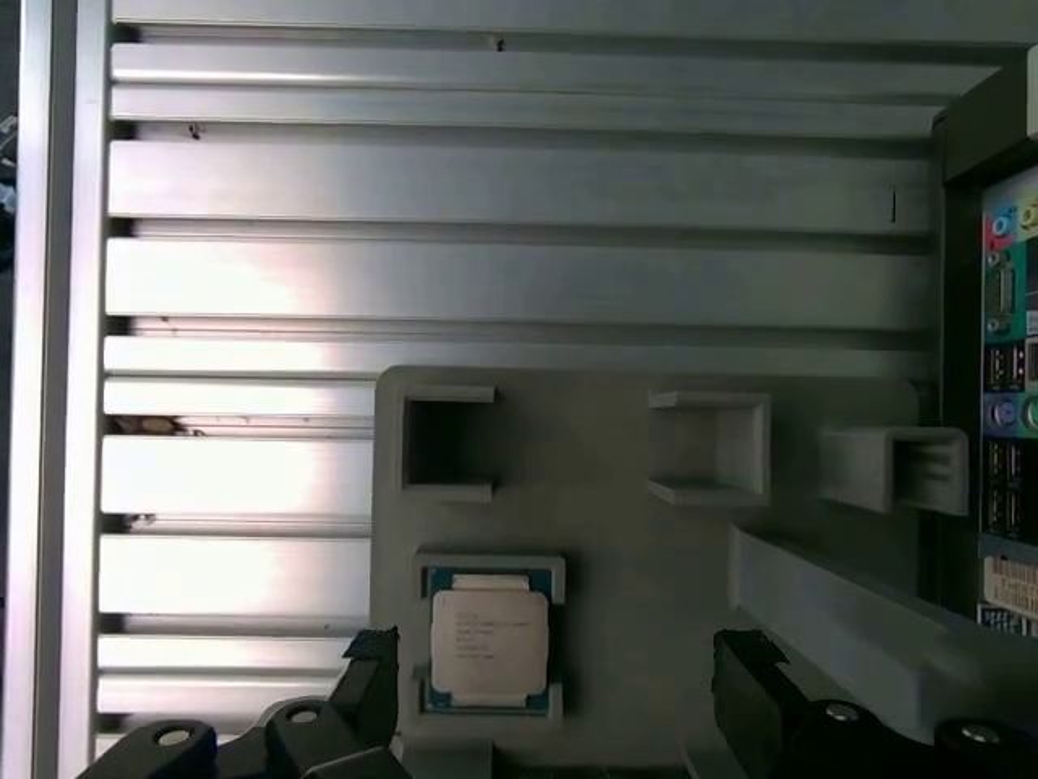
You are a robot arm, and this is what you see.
open gripper how much for the chip? (in cm) Use a full sentence. Answer: The real-world width of the chip is close to 4.4 centimetres.
Can you estimate how far the tray near (633, 537) is from the worktop near (488, 276)? (in cm) Use a full sentence. Answer: A string stretched from the worktop to the tray would measure 11.8 centimetres.
